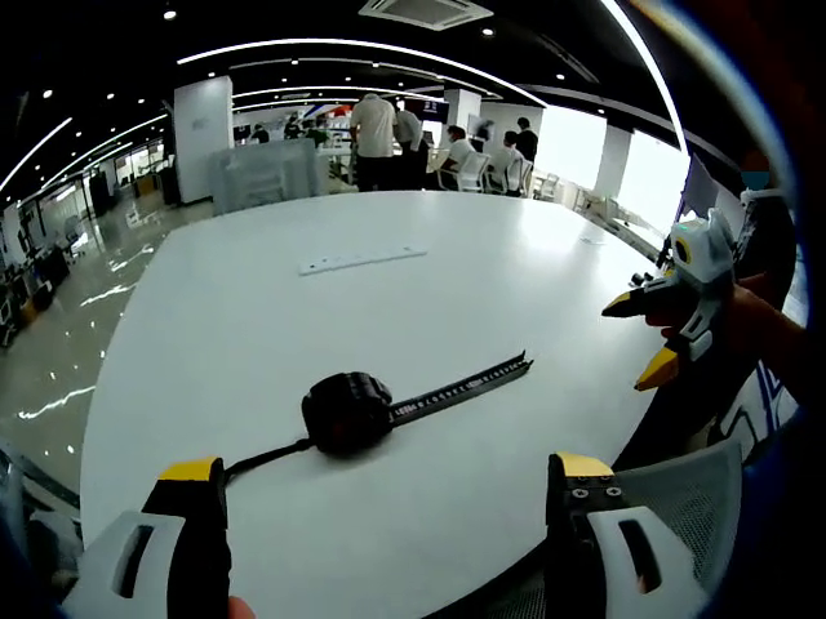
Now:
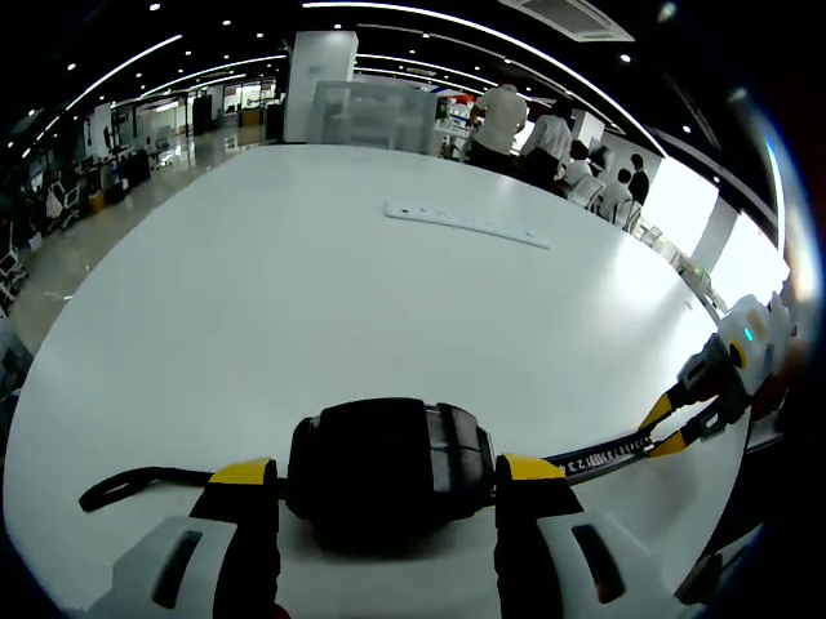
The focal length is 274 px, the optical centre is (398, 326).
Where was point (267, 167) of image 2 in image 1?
[198, 251]
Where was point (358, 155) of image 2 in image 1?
[264, 218]
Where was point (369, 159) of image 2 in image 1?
[274, 219]
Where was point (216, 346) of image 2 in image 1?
[240, 392]
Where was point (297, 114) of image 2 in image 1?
[189, 171]
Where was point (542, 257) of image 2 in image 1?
[422, 263]
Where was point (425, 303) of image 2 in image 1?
[347, 327]
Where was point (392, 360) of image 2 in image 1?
[340, 365]
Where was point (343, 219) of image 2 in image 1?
[278, 286]
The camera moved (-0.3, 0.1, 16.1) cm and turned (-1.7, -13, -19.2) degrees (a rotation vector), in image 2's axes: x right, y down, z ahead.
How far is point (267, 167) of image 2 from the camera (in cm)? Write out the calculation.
Same point in image 1: (198, 251)
Lens distortion: too large to triangulate
Depth by eye ≈ 48.6 cm
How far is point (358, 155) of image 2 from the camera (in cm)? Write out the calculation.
Same point in image 1: (264, 218)
Lens distortion: too large to triangulate
Depth by eye ≈ 59.7 cm
